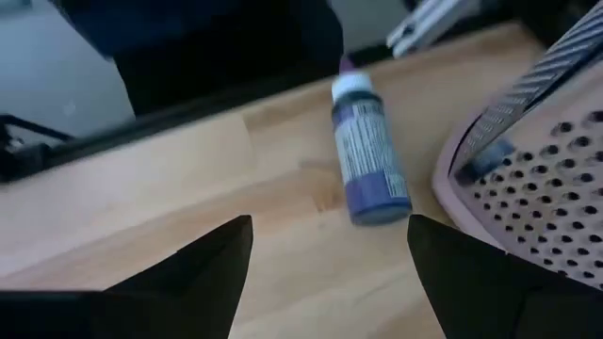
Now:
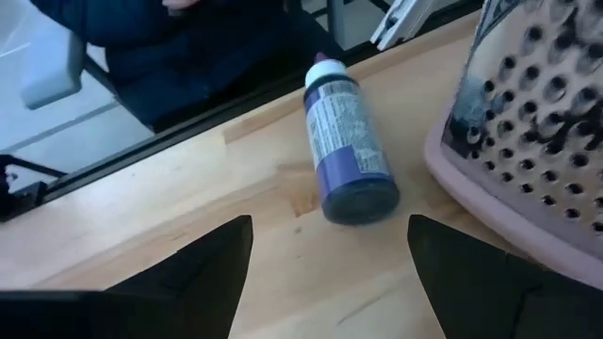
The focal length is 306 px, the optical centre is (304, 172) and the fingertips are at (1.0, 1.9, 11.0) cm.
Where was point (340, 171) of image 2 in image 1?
[373, 192]
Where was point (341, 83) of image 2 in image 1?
[372, 103]
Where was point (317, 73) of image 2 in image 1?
[347, 86]
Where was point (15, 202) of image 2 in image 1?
[18, 163]
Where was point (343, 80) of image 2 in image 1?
[373, 99]
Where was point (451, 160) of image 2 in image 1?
[456, 192]
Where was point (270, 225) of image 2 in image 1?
[293, 218]
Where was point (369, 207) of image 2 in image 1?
[388, 217]
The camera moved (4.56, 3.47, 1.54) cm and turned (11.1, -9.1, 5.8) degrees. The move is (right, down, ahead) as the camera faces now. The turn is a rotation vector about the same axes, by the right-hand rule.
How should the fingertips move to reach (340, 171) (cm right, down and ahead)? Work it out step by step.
In image 1: (373, 192)
Lens distortion: small
Corrected for the turn = (373, 192) rotated by (-11.1, 9.1, -5.8) degrees = (435, 245)
Disparity in x = 435 - 340 = 95 px
Pixels from centre = 435 - 304 = 131 px
Depth = (focal length · move right - pixels from centre · move ahead) / disparity = (306 · 4.56 - 131 · 1.54) / 95 = (1395.36 - 201.74) / 95 = 1193.62 / 95 = 12.6 cm
Right of the camera = (x - centre x) · depth / focal length = (340 - 304) · 12.6 / 306 = 1.5 cm
Down from the camera = (y - centre y) · depth / focal length = (171 - 172) · 12.6 / 306 = 0.0 cm
Offset = (right, down, depth) - fingertips = (1.5, 0.0, 12.6) - (1.0, 1.9, 11.0) = (0.5, -1.9, 1.6) cm
Between the fingers? no
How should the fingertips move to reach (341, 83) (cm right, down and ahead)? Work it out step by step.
In image 1: (372, 103)
Lens distortion: small
Corrected for the turn = (372, 103) rotated by (-11.1, 9.1, -5.8) degrees = (418, 153)
Disparity in x = 418 - 341 = 77 px
Pixels from centre = 418 - 304 = 114 px
Depth = (focal length · move right - pixels from centre · move ahead) / disparity = (306 · 4.56 - 114 · 1.54) / 77 = (1395.36 - 175.56) / 77 = 1219.8 / 77 = 15.8 cm
Right of the camera = (x - centre x) · depth / focal length = (341 - 304) · 15.8 / 306 = 1.9 cm
Down from the camera = (y - centre y) · depth / focal length = (83 - 172) · 15.8 / 306 = -4.6 cm
Offset = (right, down, depth) - fingertips = (1.9, -4.6, 15.8) - (1.0, 1.9, 11.0) = (0.9, -6.5, 4.8) cm
Between the fingers? no
